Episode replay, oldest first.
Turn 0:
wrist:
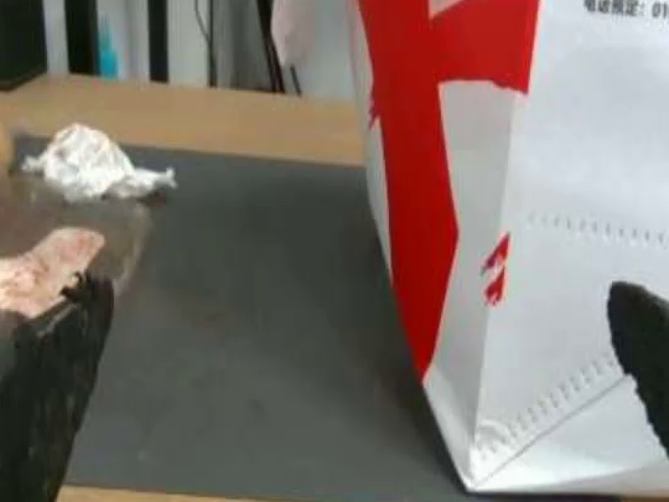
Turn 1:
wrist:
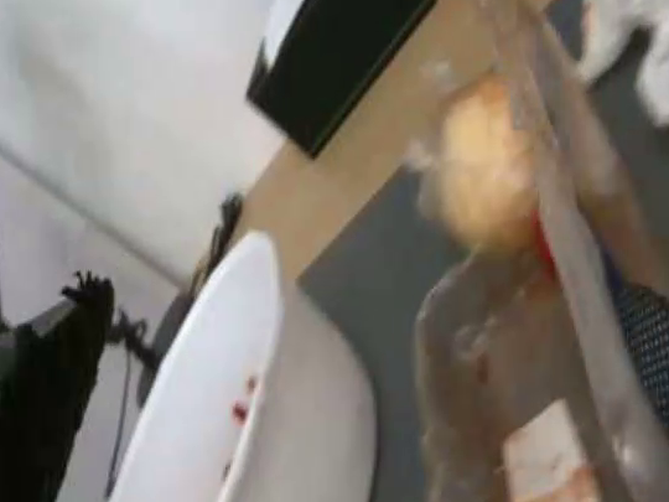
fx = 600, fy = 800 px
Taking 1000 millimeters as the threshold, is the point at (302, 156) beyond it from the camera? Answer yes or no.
no
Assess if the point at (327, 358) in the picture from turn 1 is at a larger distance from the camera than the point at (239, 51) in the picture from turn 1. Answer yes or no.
no
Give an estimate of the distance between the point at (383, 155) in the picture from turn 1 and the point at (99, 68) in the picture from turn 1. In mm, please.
~491 millimeters
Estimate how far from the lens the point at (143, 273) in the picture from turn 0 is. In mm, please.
~399 millimeters
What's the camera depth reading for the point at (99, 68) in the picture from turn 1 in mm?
~840 millimeters
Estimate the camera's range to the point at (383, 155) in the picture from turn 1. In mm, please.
~541 millimeters
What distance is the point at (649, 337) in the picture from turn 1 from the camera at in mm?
~112 millimeters
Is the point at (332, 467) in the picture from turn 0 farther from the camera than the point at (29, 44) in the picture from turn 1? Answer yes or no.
no
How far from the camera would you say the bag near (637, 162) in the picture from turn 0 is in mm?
~230 millimeters
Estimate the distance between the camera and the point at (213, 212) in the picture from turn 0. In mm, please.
~490 millimeters
